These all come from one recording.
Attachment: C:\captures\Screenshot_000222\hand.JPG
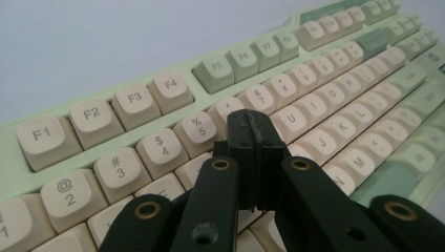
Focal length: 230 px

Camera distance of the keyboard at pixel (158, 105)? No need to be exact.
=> ~111 millimeters.
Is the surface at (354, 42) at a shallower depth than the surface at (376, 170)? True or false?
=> False.
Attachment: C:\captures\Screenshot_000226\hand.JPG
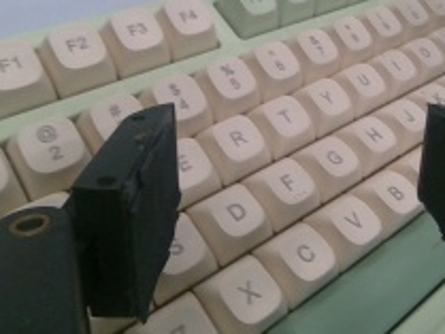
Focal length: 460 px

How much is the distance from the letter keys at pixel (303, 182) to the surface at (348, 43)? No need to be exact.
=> ~63 millimeters.
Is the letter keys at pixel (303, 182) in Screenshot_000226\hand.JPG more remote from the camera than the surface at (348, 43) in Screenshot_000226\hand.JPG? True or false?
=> False.
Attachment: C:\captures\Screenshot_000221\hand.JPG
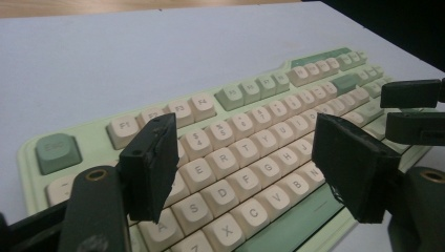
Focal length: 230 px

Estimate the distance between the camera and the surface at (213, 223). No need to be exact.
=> ~121 millimeters.
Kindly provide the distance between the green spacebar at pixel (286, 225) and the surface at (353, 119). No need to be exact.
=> ~128 millimeters.
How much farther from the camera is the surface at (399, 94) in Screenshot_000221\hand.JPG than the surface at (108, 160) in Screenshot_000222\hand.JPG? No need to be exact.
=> 111 millimeters.
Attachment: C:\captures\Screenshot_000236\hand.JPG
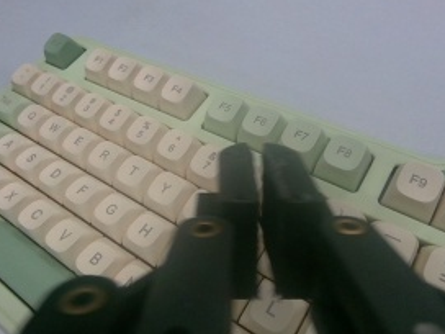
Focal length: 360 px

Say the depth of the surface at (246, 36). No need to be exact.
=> ~260 millimeters.
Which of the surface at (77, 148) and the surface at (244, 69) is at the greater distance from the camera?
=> The surface at (244, 69).
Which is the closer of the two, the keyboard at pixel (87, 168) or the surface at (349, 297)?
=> The surface at (349, 297).
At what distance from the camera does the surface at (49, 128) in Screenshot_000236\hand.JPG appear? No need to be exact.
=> ~181 millimeters.
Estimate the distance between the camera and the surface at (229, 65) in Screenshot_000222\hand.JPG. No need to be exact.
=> ~127 millimeters.
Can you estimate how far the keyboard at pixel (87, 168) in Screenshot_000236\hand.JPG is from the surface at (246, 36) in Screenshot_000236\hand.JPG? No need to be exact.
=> ~155 millimeters.
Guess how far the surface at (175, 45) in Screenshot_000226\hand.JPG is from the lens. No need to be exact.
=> ~148 millimeters.
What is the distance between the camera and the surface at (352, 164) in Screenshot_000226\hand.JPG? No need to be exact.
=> ~139 millimeters.
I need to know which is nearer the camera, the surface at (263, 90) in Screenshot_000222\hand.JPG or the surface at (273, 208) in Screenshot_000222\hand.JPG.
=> The surface at (273, 208) in Screenshot_000222\hand.JPG.
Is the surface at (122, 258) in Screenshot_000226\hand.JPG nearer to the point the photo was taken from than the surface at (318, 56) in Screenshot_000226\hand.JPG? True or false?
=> True.
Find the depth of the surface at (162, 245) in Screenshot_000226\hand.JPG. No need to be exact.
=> ~88 millimeters.
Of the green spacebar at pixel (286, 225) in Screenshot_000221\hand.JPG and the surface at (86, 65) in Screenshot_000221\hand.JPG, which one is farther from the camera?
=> The surface at (86, 65) in Screenshot_000221\hand.JPG.
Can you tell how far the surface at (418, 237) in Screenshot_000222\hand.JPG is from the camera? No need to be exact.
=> ~49 millimeters.
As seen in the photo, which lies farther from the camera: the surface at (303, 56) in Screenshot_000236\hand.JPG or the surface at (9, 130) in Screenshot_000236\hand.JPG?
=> The surface at (303, 56) in Screenshot_000236\hand.JPG.
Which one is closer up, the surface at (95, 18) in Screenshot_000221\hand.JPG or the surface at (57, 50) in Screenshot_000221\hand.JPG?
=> The surface at (57, 50) in Screenshot_000221\hand.JPG.
